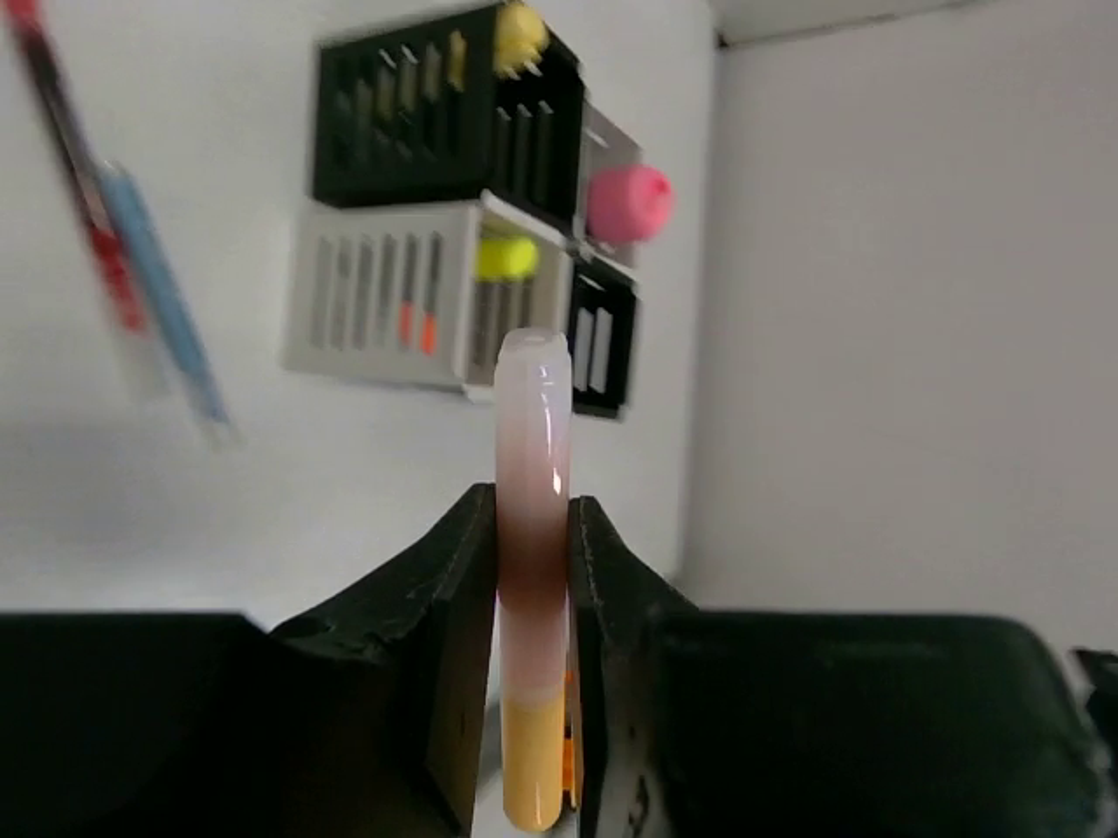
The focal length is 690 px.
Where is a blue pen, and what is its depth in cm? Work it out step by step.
Location: (130, 213)
Opposite edges: (109, 166), (220, 426)
Size in the image = √((220 − 109)² + (426 − 166)²) = 283 px
Physical size ≈ 10.9 cm
Distance = focal length × physical size ÷ size in the image = 690 × 10.9 ÷ 283 = 26.6 cm
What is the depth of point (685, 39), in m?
0.755
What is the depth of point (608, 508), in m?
0.677
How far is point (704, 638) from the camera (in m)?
0.033
